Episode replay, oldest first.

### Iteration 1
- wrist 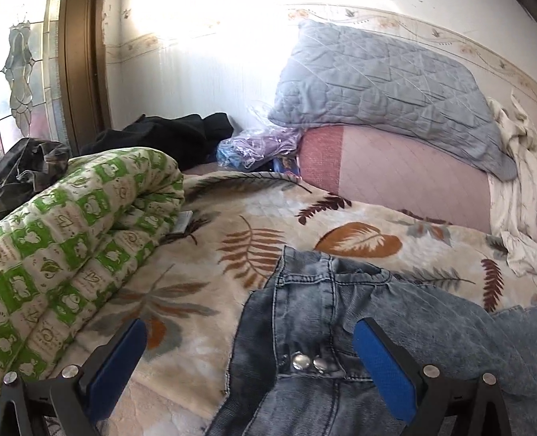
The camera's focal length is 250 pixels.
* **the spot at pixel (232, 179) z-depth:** 49.1 cm
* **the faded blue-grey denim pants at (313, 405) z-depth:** 15.2 cm
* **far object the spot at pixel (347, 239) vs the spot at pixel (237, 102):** the spot at pixel (237, 102)
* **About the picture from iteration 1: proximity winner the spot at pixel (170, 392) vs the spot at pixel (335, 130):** the spot at pixel (170, 392)
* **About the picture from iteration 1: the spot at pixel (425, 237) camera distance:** 42.4 cm

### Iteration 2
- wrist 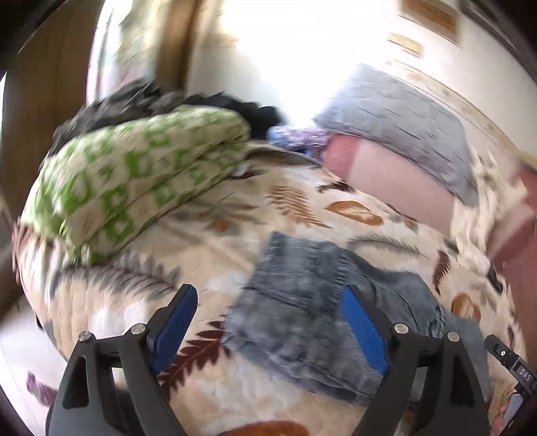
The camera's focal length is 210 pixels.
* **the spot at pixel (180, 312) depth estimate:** 8.4 cm
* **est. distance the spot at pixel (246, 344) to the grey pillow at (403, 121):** 73.2 cm
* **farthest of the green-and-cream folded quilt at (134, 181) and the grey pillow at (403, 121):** the grey pillow
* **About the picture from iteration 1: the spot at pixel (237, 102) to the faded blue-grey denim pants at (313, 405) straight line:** 88.0 cm
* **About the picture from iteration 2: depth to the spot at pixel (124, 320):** 16.1 cm
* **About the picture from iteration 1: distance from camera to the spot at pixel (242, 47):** 70.4 cm
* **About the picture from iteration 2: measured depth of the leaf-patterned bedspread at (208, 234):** 28.4 cm
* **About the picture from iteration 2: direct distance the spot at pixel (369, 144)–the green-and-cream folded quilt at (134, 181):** 66.8 cm
